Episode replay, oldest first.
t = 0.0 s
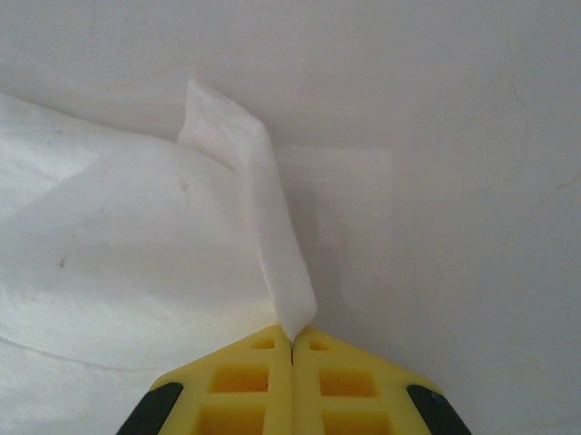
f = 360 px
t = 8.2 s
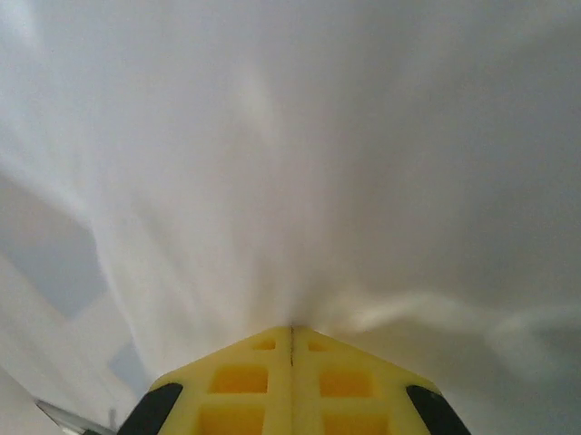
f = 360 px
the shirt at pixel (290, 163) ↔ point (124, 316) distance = 13.9 cm
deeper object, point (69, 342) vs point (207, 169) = Point (69, 342)
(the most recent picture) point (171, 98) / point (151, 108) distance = 0.8 cm
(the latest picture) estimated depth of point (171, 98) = 8.1 cm
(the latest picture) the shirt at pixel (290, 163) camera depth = 7.5 cm
